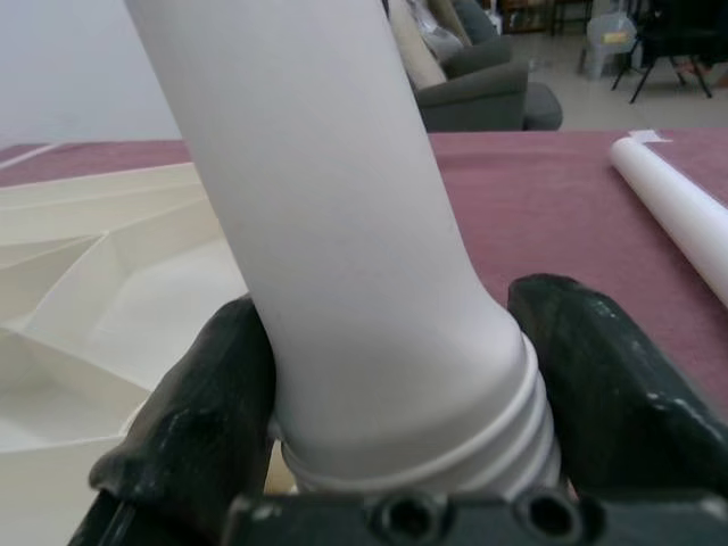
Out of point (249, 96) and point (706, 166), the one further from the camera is point (706, 166).
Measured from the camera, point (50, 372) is 230 millimetres away.
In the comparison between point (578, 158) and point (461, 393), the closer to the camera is point (461, 393).
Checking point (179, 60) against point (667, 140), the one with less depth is point (179, 60).
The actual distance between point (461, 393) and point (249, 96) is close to 50 millimetres.
